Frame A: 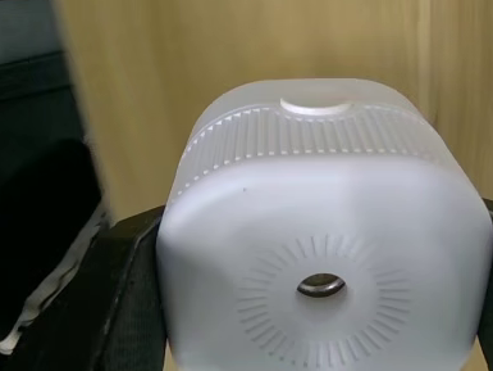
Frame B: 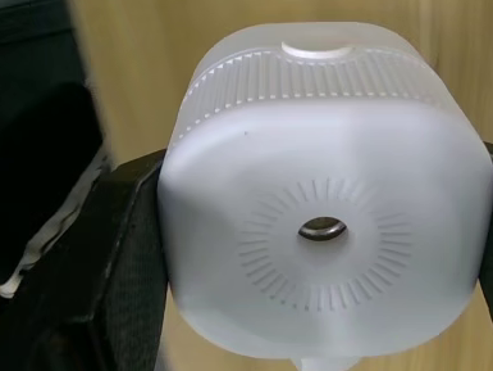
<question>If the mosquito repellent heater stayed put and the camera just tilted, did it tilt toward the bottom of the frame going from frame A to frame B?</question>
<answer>yes</answer>
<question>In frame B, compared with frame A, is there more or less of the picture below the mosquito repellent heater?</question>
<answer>more</answer>
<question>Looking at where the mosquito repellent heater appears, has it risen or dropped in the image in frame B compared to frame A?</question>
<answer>risen</answer>
